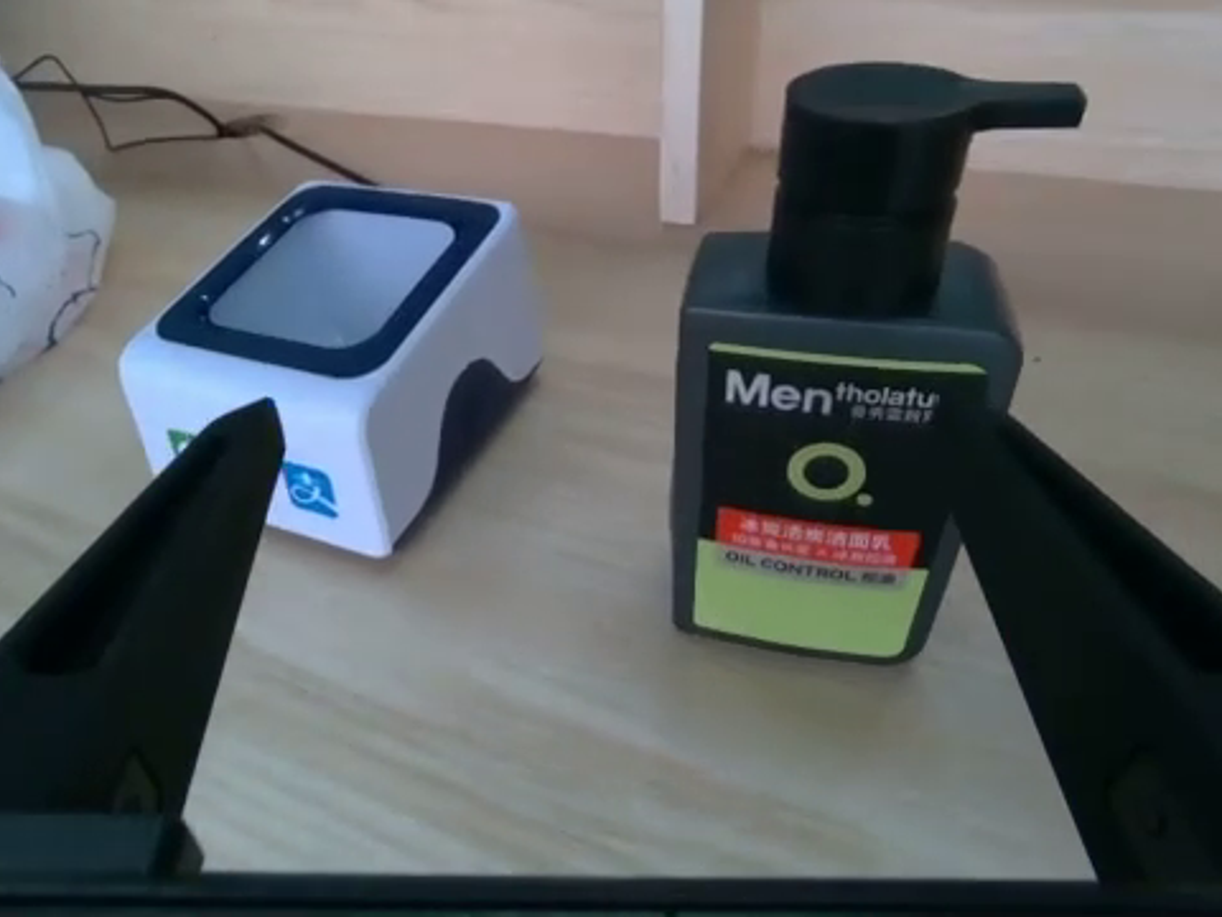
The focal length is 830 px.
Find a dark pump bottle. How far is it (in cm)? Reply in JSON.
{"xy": [849, 327], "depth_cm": 15.2}
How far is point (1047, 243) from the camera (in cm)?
36.0
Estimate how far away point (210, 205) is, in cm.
47.9
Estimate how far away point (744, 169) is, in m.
0.435
